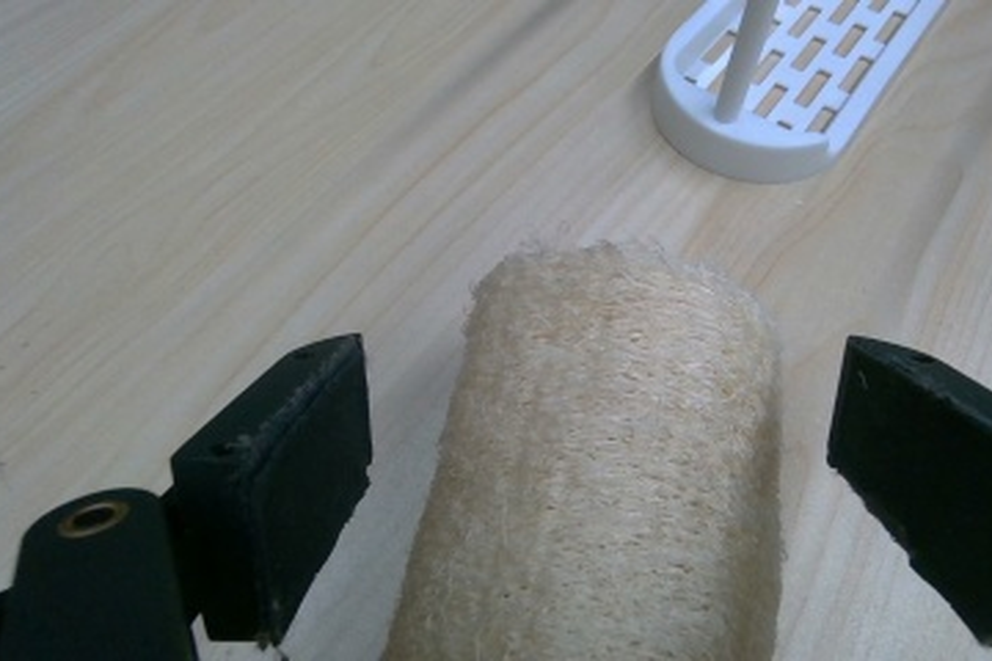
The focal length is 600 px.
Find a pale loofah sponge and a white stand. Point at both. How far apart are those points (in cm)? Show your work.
Pale loofah sponge: pixel (593, 554), depth ≈ 8.0 cm
White stand: pixel (745, 128), depth ≈ 17.7 cm
Offset across the image ≈ 10.5 cm
Depth offset = 17.7 − 8.0 = 9.7 cm
Straight-line distance = √(offset across the image² + depth offset²) = √(10.5² + 9.7²) = 14.3 cm
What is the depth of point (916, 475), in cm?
7.7
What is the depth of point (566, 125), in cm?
20.0
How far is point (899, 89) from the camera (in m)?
0.21
